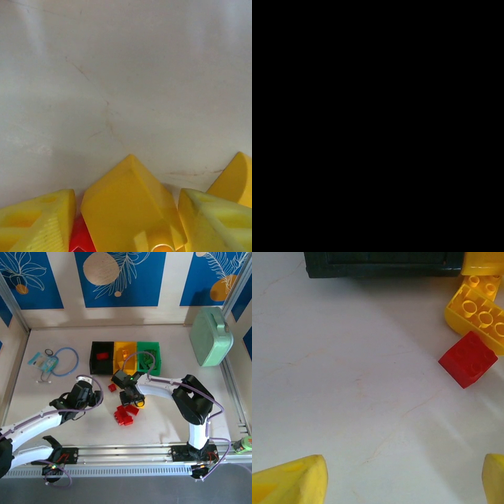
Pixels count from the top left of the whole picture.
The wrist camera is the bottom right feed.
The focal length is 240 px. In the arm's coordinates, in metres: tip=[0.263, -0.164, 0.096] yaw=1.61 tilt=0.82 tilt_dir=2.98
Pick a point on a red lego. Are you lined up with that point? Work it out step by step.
Red lego: pixel (468, 359)
Where the gripper would land, going straight down: (380, 465)
Error right in the picture: about 0.063 m
Error up in the picture: about 0.076 m
Picture right, in the arm's axes = (cos(yaw), sin(yaw)) = (cos(1.61), sin(1.61)) = (-0.039, 0.999)
Picture up, in the arm's axes = (-sin(yaw), cos(yaw)) = (-0.999, -0.039)
Move = error right * picture right + error up * picture up = 0.063 * (-0.039, 0.999) + 0.076 * (-0.999, -0.039) = (-0.078, 0.060) m
Goal = tip + move = (0.263, -0.164) + (-0.078, 0.060) = (0.185, -0.104) m
Distance to move = sqrt((-0.078)^2 + 0.060^2) = 0.098 m
Lined up (within 0.02 m)? 0.098 >= 0.02, so no
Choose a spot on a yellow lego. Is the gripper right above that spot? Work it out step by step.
Yellow lego: pixel (485, 322)
Where the gripper would land, going straight down: (380, 465)
Error right in the picture: about 0.081 m
Error up in the picture: about 0.110 m
Picture right, in the arm's axes = (cos(yaw), sin(yaw)) = (cos(1.61), sin(1.61)) = (-0.039, 0.999)
Picture up, in the arm's axes = (-sin(yaw), cos(yaw)) = (-0.999, -0.039)
Move = error right * picture right + error up * picture up = 0.081 * (-0.039, 0.999) + 0.110 * (-0.999, -0.039) = (-0.113, 0.077) m
Goal = tip + move = (0.263, -0.164) + (-0.113, 0.077) = (0.150, -0.087) m
Distance to move = sqrt((-0.113)^2 + 0.077^2) = 0.137 m
Lined up (within 0.02 m)? 0.137 >= 0.02, so no
